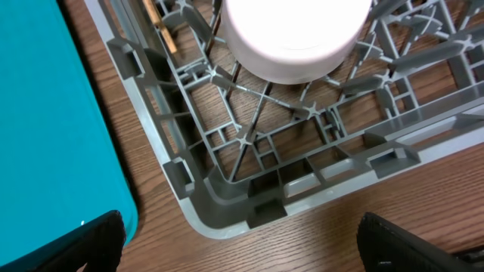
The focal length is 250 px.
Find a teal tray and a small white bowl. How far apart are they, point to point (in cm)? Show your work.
Teal tray: at (64, 184), depth ~ 29.8 cm
Small white bowl: at (291, 37), depth ~ 16.5 cm
Gap across the image ~ 28.0 cm
Depth gap = 29.8 - 16.5 = 13.3 cm
Total distance = sqrt(gap across the image**2 + depth gap**2) = sqrt(28.0**2 + 13.3**2) = 31.0 cm
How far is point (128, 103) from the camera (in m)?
0.280
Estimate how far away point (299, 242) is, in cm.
27.9
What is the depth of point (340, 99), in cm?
24.5
